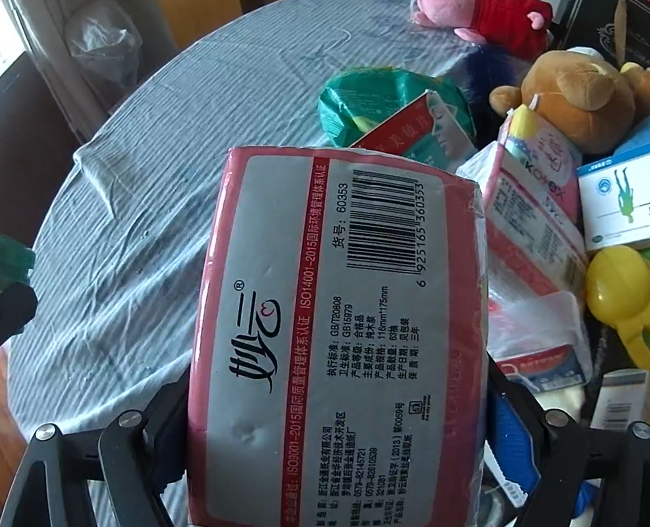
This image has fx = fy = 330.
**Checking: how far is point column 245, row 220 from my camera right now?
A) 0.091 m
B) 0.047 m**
A

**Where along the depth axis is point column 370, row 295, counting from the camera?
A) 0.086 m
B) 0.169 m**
A

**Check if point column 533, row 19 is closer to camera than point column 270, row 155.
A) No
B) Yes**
A

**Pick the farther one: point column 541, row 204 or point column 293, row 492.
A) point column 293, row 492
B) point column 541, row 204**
B

